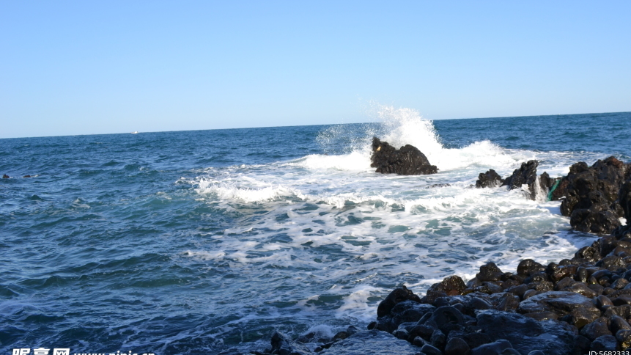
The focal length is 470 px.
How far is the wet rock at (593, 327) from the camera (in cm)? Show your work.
Edges: (579, 333), (607, 324)
Actual size: about 29.0 cm
Size in the image = sqrt((607 - 579)^2 + (333 - 324)^2) = 29 px
Depth = focal length * actual size / size in the image = 470 * 29.0 / 29 = 470.0 cm
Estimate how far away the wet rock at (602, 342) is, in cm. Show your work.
Edges: (590, 346), (618, 345)
Actual size: about 26.5 cm
Size in the image = sqrt((618 - 590)^2 + (346 - 345)^2) = 28 px
Depth = focal length * actual size / size in the image = 470 * 26.5 / 28 = 444.8 cm
